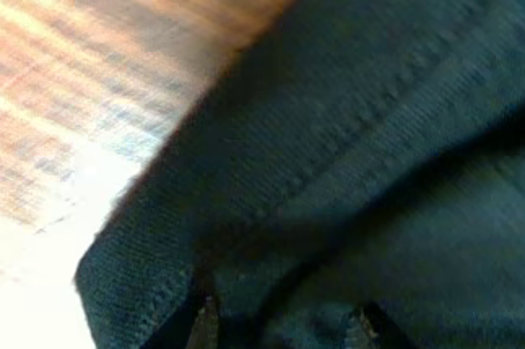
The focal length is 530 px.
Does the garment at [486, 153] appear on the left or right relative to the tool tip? The answer is right.
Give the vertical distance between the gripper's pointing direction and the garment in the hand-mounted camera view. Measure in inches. The garment is 1.3 in up.
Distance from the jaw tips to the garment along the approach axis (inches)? 0.2 in forward.
